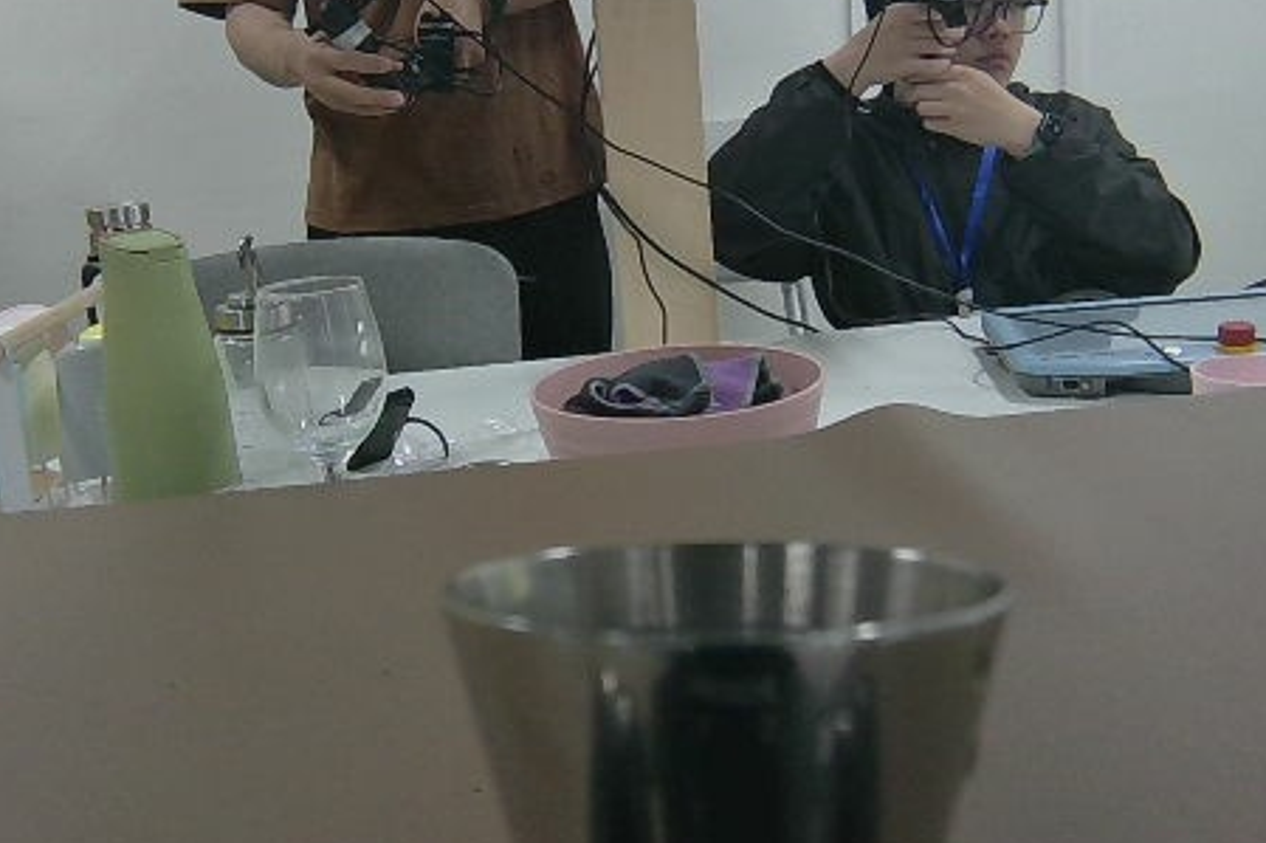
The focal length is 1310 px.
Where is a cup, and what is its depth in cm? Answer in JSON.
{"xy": [726, 728], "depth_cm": 14.5}
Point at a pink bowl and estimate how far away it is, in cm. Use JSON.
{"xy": [788, 367], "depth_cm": 91.3}
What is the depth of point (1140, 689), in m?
0.416
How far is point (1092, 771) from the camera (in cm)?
37.4
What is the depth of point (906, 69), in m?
1.378
